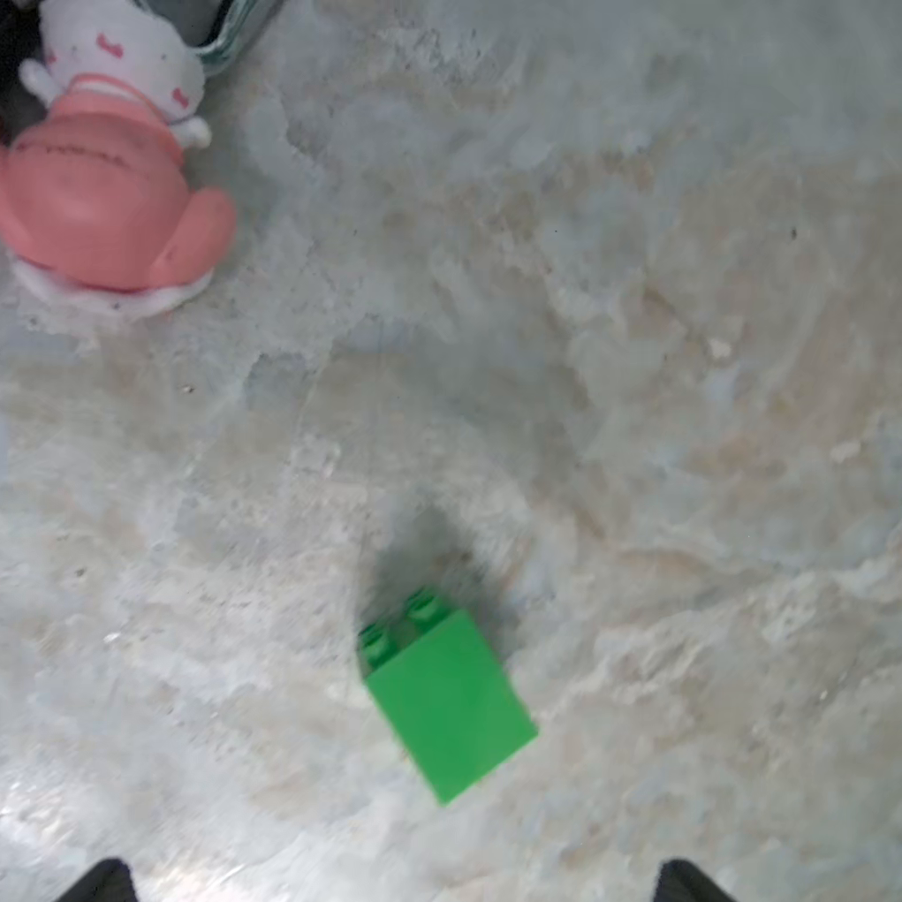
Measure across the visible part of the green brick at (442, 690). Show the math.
True size ≈ 3.2 cm
Edges: (389, 724), (497, 656)
Size in pixels = sqrt((497 - 389)^2 + (724 - 656)^2) = 128 px
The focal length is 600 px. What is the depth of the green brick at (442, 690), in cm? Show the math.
Distance from the camera = focal length * true size / size in pixels = 600 * 3.2 / 128 = 15.0 cm
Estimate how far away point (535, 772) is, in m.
0.19
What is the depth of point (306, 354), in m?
0.18
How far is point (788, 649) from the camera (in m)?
0.20
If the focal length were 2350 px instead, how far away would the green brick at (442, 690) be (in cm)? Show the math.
Distance from the camera = focal length * true size / size in pixels = 2350 * 3.2 / 128 = 58.8 cm
